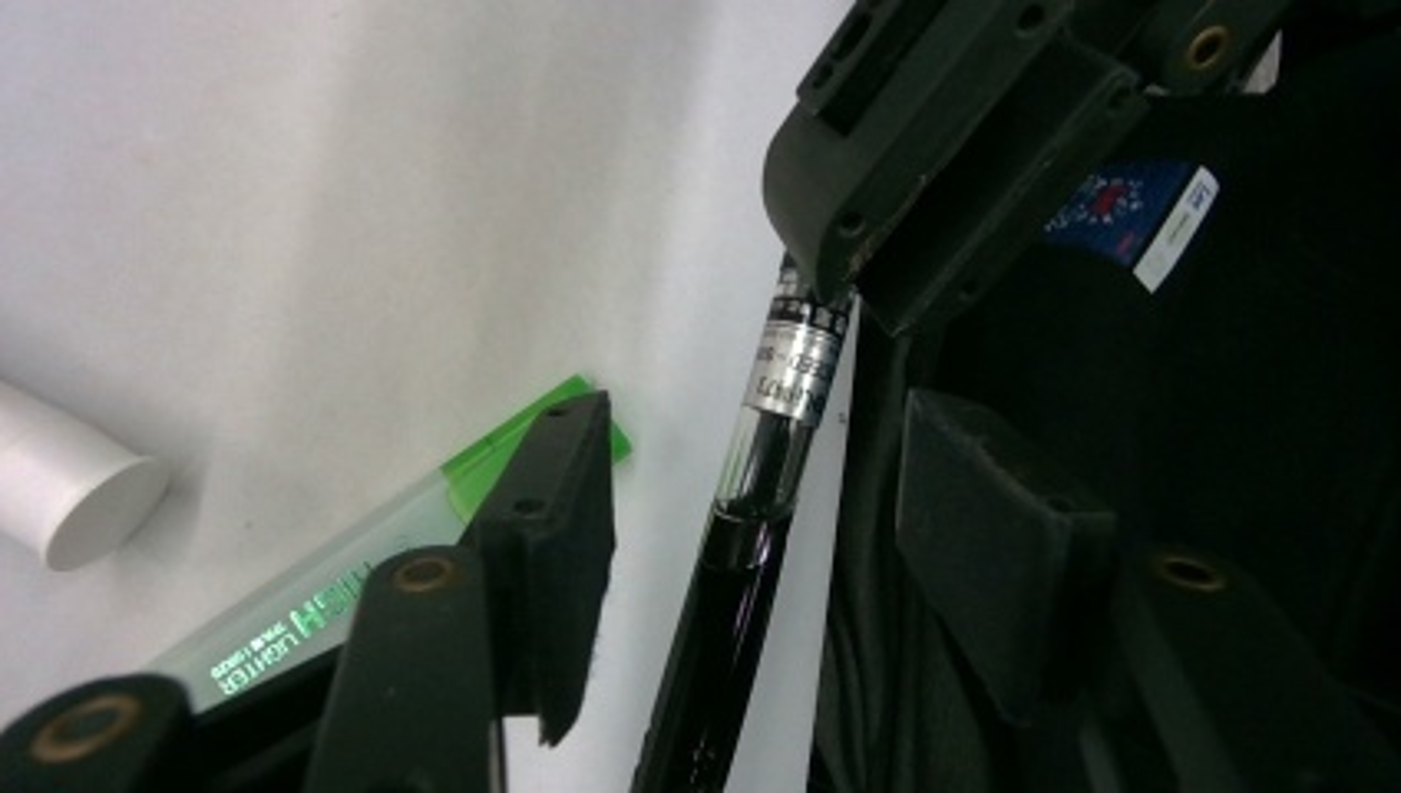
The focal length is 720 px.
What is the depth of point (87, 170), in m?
0.17
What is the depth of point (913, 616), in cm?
28.1
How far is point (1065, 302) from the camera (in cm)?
23.9
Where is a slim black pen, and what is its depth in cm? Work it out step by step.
Location: (718, 645)
Edge pixels: (709, 525), (785, 547)
Span in the image = √((785 - 709)² + (547 - 525)²) = 79 px
True span ≈ 1.1 cm
Depth = focal length · true span / span in the image = 720 · 1.1 / 79 = 10.0 cm
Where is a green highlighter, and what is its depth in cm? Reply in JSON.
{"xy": [289, 619], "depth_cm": 15.1}
